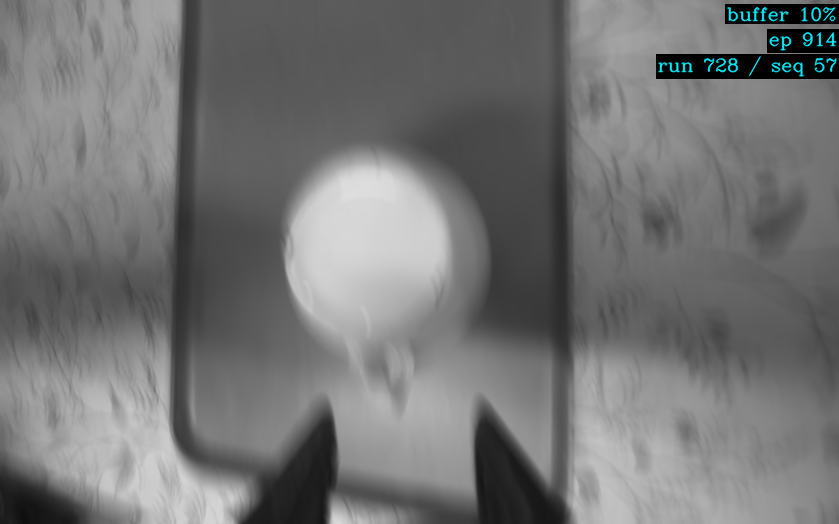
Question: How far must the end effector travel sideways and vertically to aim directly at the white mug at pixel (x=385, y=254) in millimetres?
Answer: left 4 mm, then up 50 mm

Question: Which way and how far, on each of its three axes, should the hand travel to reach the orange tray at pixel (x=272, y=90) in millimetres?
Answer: left 94 mm, then up 92 mm, then forward 184 mm

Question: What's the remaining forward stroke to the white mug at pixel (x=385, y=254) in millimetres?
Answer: 13 mm

